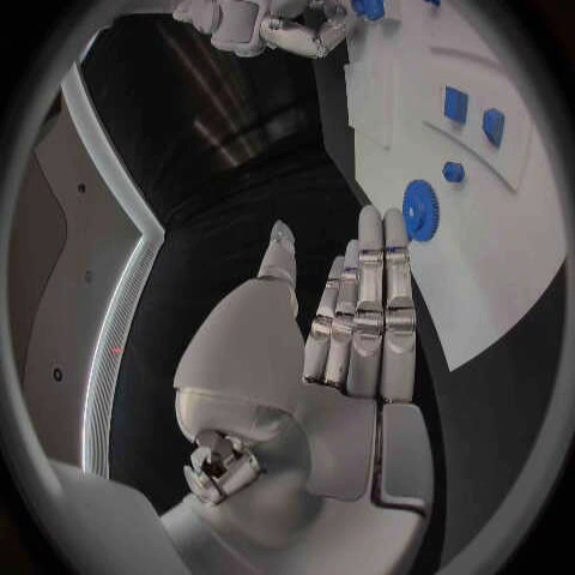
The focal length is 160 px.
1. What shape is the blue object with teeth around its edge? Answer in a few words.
Round, like a toothed disc
2. Which is more close to camera, the spot at pixel (x=152, y=352) or the spot at pixel (x=367, y=201)?
The spot at pixel (x=367, y=201).
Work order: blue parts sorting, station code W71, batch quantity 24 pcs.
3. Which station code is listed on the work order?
The station code on the work order is W71.
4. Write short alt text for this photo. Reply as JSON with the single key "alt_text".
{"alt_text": "Wrist camera view of a silver robotic hand beside a white surface holding several blue parts"}
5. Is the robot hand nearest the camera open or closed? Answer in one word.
Open
6. Which lies at a shorter distance from the camera: the gear near (x=419, y=210) or the spot at pixel (x=264, y=139)?
The gear near (x=419, y=210).
